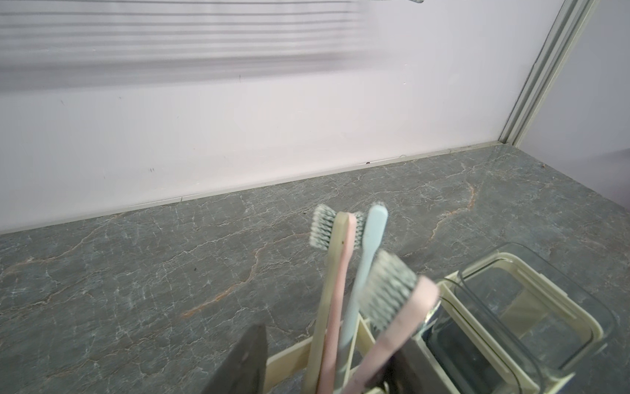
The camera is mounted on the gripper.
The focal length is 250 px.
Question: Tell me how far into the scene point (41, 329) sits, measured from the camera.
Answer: 25.8 cm

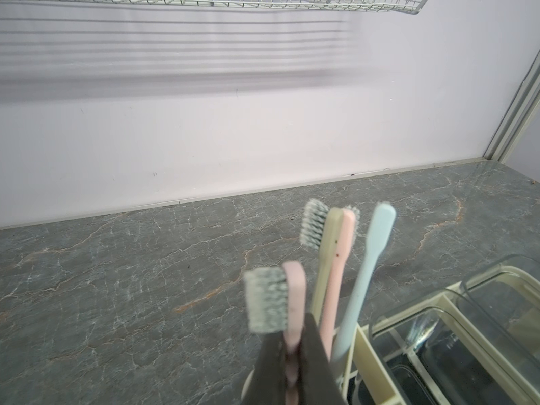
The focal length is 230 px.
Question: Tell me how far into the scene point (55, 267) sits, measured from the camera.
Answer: 31.6 cm

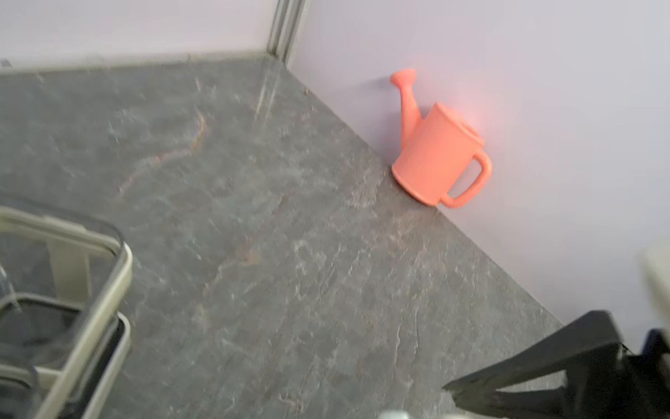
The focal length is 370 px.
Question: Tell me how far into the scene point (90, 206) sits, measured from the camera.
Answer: 36.9 cm

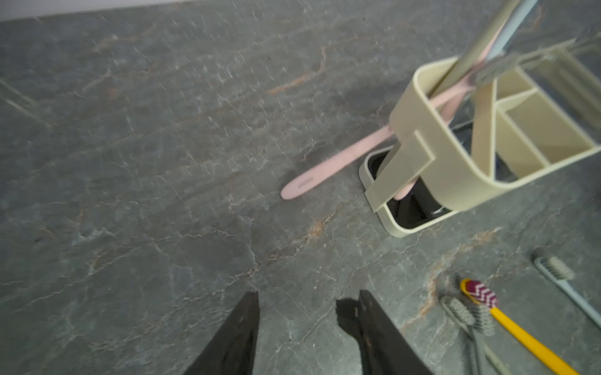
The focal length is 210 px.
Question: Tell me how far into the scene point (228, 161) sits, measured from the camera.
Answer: 22.4 cm

